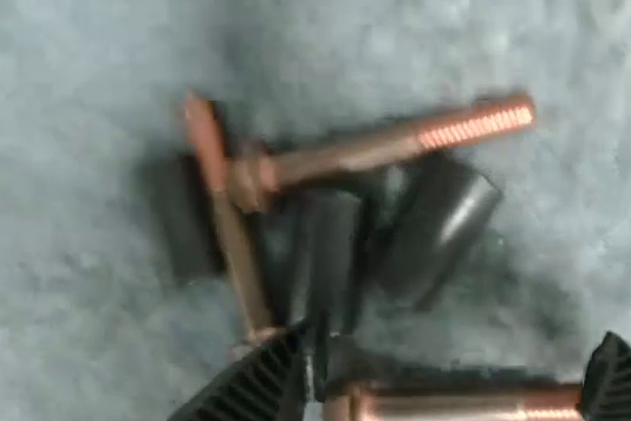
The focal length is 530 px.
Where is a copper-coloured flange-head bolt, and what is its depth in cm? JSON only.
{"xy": [257, 176], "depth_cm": 12.9}
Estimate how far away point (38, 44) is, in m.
0.153
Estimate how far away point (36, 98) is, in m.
0.154
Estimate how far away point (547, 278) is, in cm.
12.6
